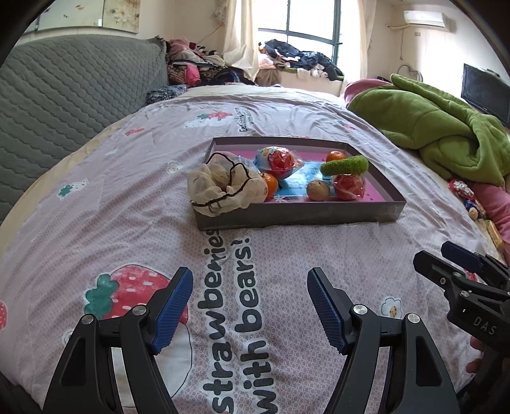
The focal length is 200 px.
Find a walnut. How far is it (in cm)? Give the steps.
Position in the image: (318, 190)
Edge pixels: (306, 190), (330, 190)
Size in the image = 330 - 306 = 24 px
Physical size: about 3.4 cm
Depth = focal length * physical size / size in the image = 200 * 3.4 / 24 = 28.3 cm
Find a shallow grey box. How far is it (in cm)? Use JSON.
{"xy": [296, 213], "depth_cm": 24.0}
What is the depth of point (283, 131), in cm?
52.0
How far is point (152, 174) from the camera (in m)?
0.326
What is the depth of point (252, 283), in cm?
18.3
